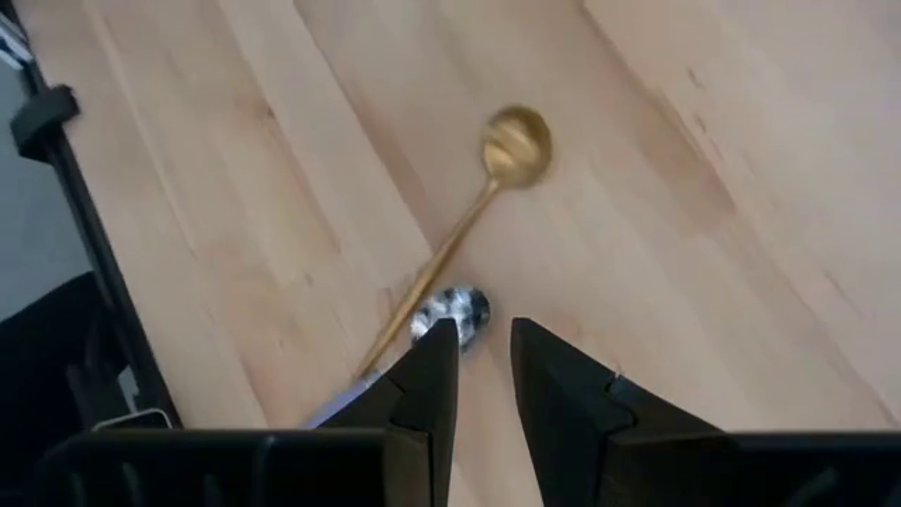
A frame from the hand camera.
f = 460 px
The hand-frame displacement from the fingertips to the gold spoon near x=517, y=149 is 0.024 meters to the right, 0.025 meters up and 0.138 meters forward.
The gap from the gripper tips to the handle near x=430, y=272 is around 0.138 meters.
